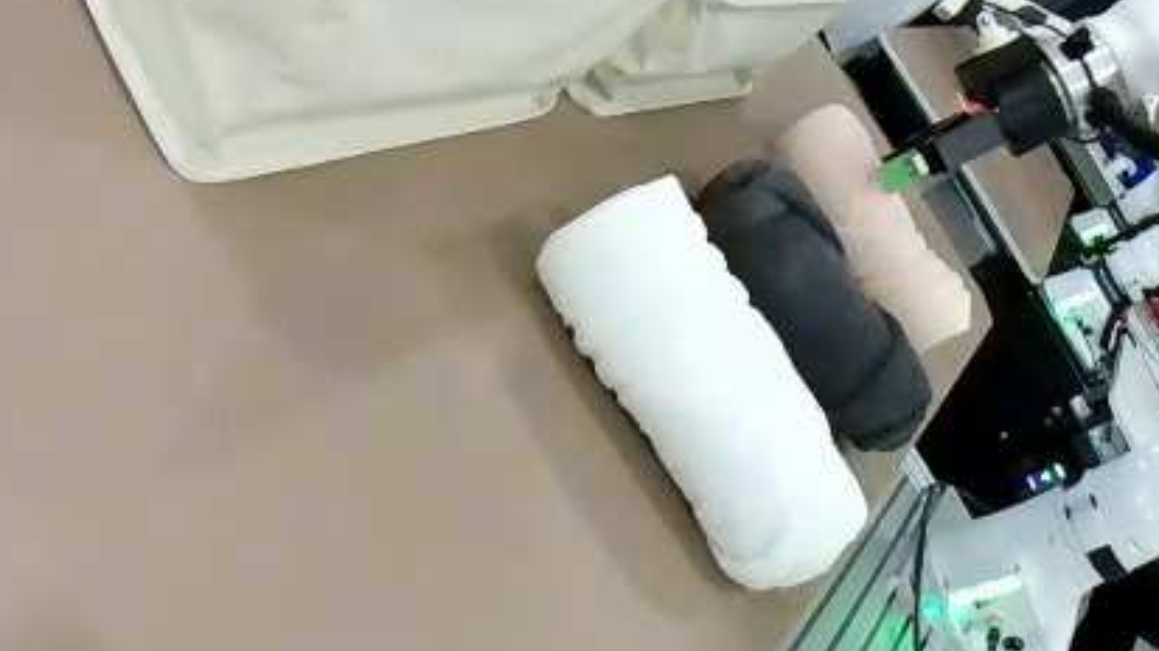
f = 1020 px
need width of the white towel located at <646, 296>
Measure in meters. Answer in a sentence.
Side to side, the width of the white towel located at <646, 296> is about 0.08 meters.
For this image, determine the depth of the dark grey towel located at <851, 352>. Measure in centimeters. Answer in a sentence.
The dark grey towel located at <851, 352> is at a depth of 64 centimeters.
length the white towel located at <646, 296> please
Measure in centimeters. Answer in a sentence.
A ruler laid along the white towel located at <646, 296> would read about 21 centimeters.
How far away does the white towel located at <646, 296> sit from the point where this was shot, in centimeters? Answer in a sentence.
Along the camera's viewing axis, the white towel located at <646, 296> is 48 centimeters out.
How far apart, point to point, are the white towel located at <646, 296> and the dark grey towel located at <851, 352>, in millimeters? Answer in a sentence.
The dark grey towel located at <851, 352> lies at a distance from the white towel located at <646, 296> of about 196 millimeters.
